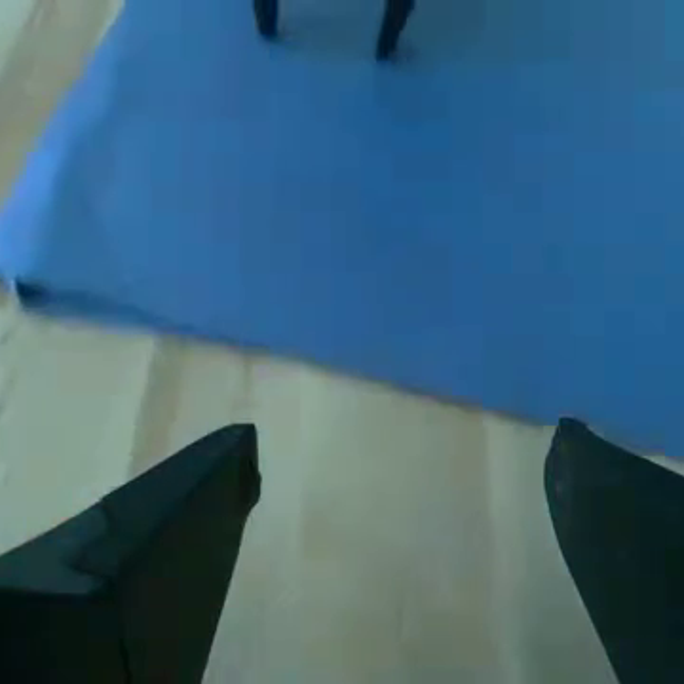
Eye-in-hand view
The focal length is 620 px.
shift to point the fingers at the blue sheet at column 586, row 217: 67 mm to the right; 28 mm up.
